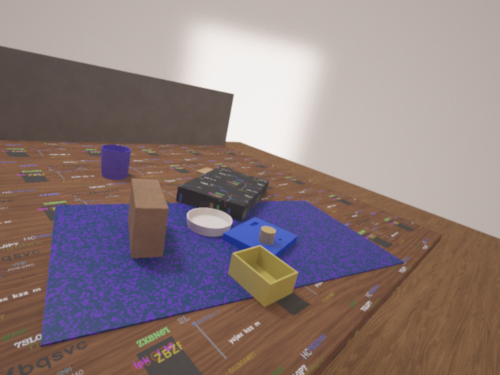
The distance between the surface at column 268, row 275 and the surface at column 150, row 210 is 0.209 meters.
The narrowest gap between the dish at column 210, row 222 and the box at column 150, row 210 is 0.058 meters.
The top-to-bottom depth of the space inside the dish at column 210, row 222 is 0.014 meters.
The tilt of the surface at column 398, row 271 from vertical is 90 deg.
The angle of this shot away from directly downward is 72 deg.
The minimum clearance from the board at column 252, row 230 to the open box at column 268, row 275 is 0.019 meters.
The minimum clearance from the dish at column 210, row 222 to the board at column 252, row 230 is 0.006 meters.
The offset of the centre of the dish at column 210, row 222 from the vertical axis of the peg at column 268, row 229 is 0.123 meters.
